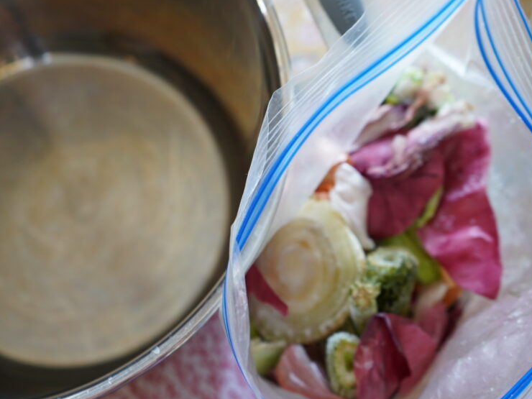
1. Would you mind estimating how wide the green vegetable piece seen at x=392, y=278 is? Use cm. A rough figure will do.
3 cm
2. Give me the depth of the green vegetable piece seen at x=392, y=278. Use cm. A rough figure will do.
38 cm
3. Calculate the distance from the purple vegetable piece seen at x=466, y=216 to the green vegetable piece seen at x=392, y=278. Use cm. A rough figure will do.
6 cm
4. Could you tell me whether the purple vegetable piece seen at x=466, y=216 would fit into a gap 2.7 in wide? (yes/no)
Yes
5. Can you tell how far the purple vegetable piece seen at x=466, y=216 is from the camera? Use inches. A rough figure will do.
16 in
